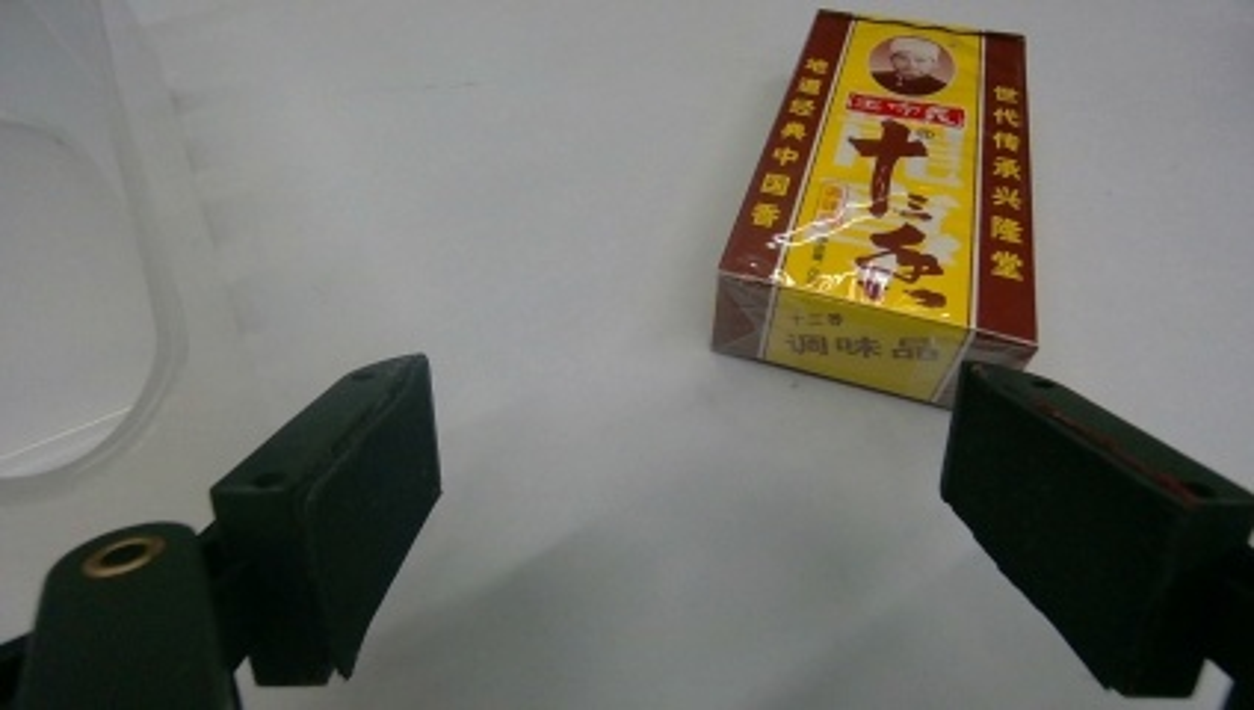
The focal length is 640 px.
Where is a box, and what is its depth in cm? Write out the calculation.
Pixel: (876, 267)
Edge pixels: (750, 190), (1032, 226)
Size in the image = √((1032 - 750)² + (226 - 190)²) = 284 px
Real size ≈ 5.8 cm
Distance = focal length · real size / size in the image = 640 · 5.8 / 284 = 13.1 cm
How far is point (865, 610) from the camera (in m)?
0.108
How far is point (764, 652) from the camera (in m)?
0.105
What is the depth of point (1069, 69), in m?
0.212
